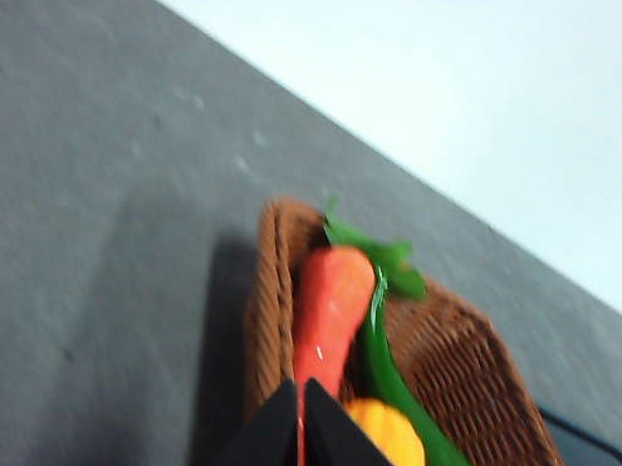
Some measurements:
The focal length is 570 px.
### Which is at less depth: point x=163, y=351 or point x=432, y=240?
Point x=163, y=351.

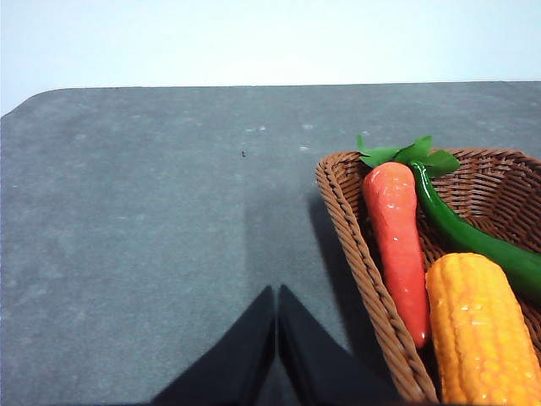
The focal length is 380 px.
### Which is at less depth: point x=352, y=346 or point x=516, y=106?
Point x=352, y=346.

